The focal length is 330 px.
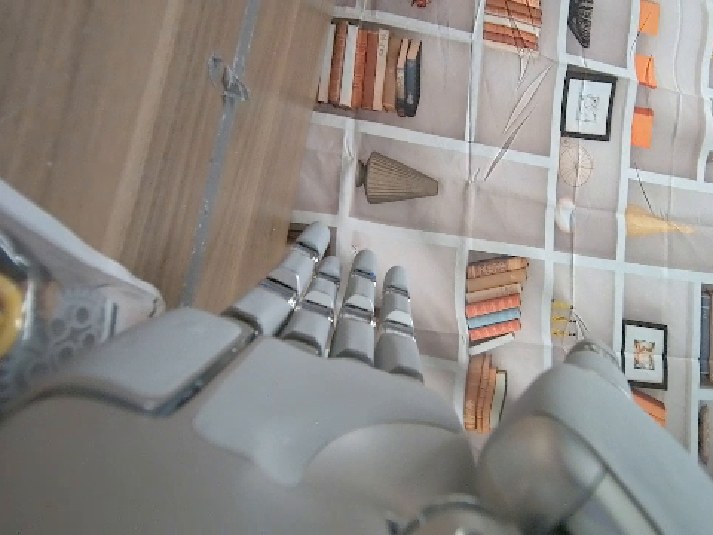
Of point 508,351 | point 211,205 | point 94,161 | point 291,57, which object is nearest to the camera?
point 94,161

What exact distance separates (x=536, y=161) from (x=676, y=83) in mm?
321

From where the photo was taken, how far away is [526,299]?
53.7 centimetres

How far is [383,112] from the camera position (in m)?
0.549

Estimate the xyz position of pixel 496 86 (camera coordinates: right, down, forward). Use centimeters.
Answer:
(24.5, -28.8, 55.6)

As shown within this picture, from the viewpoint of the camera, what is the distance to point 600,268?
21.36 inches

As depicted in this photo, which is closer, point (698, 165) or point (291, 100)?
point (291, 100)

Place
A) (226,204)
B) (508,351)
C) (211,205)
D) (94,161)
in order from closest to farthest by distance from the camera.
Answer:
(94,161), (211,205), (226,204), (508,351)

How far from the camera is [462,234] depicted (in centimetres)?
54.0

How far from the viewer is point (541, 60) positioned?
55.9cm

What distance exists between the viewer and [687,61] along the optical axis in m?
0.565

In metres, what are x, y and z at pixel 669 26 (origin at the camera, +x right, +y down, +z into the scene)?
(0.591, -0.421, 0.569)

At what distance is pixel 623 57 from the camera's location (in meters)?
0.563

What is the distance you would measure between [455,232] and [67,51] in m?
0.489

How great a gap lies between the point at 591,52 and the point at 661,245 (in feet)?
1.153

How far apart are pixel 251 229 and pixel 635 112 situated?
0.690 meters

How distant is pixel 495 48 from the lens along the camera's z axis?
0.559 meters

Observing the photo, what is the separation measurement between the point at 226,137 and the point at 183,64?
65 millimetres

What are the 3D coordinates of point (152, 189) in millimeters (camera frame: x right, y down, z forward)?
(-105, -37, 189)

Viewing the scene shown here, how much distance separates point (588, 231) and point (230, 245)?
578mm

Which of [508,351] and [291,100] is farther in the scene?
[508,351]

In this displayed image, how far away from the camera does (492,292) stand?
1.763 feet
